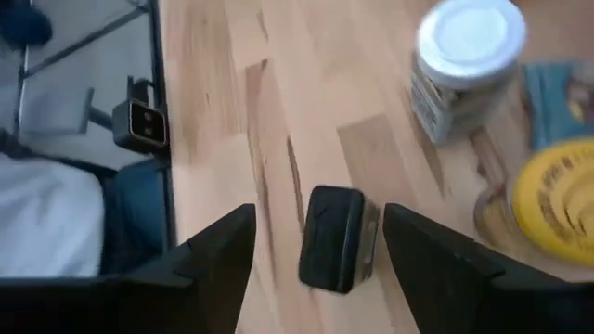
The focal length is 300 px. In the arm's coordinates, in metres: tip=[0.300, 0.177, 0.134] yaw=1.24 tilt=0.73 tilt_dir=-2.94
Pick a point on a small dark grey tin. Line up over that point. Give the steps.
Small dark grey tin: pixel (335, 238)
Where the gripper would land: (362, 227)
Offset right in the image ≈ -0.015 m
Offset up in the image ≈ -0.006 m
Image right, in the arm's axes = (cos(yaw), sin(yaw)) = (cos(1.24), sin(1.24)) = (0.325, 0.946)
Image up, in the arm's axes = (-sin(yaw), cos(yaw)) = (-0.946, 0.325)
Move = offset right × image right + offset up × image up = -0.015 × (0.325, 0.946) + (-0.006) × (-0.946, 0.325) = (0.001, -0.016) m
Goal = tip + move = (0.300, 0.177) + (0.001, -0.016) = (0.301, 0.161) m
Length of the move = √(0.001² + (-0.016)²) = 0.016 m
Lined up already (within 0.02 m)? 0.016 < 0.02, so yes
